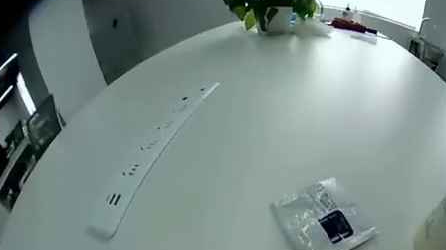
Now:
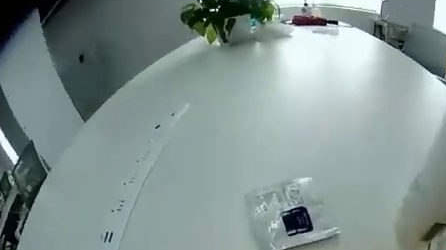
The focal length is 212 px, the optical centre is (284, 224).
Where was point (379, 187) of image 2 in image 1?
[402, 201]
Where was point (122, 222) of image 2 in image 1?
[132, 187]
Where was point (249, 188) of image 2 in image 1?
[273, 177]
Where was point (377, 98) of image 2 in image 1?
[408, 115]
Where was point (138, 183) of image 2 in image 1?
[155, 151]
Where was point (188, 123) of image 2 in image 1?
[216, 101]
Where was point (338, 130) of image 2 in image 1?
[369, 138]
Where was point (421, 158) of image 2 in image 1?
[444, 181]
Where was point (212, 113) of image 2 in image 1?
[243, 96]
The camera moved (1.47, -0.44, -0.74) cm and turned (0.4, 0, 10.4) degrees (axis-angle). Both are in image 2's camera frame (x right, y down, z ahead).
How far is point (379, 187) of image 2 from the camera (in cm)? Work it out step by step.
In image 1: (402, 201)
Lens distortion: too large to triangulate
Depth by eye ≈ 17.9 cm
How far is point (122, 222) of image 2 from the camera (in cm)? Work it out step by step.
In image 1: (132, 187)
Lens distortion: too large to triangulate
Depth by eye ≈ 18.5 cm
